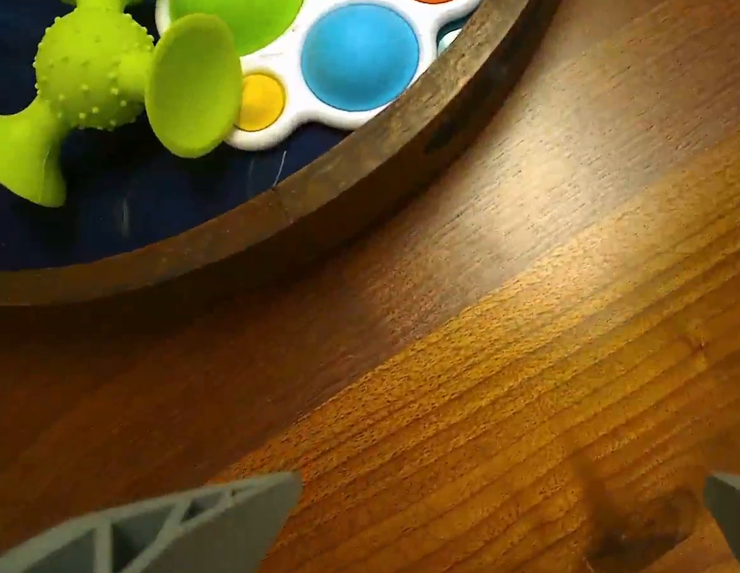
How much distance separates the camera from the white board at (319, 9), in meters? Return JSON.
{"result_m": 0.262}
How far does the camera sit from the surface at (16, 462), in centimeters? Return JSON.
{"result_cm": 27.7}
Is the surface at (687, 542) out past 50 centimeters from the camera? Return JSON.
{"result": false}
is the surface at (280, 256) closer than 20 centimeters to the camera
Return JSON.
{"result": false}
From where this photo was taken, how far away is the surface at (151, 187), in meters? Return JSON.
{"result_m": 0.273}
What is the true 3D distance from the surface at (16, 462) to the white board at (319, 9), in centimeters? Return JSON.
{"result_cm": 23.4}
